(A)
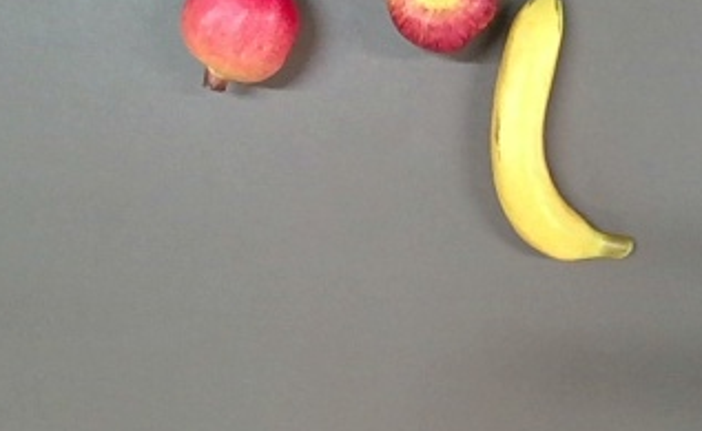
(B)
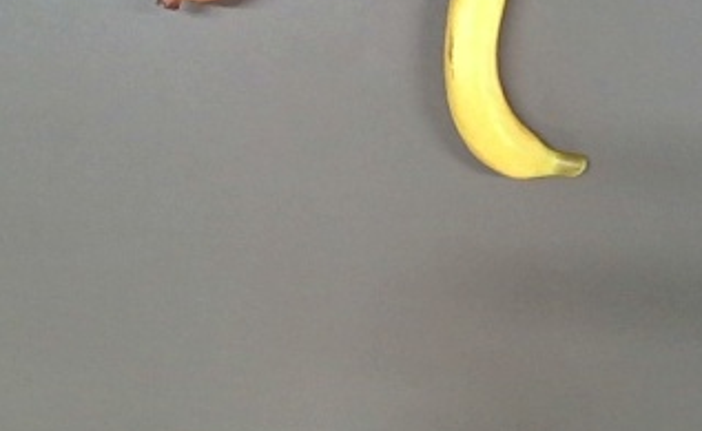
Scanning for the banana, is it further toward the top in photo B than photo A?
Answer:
yes
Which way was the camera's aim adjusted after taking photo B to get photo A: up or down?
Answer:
up
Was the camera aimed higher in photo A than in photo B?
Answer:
yes
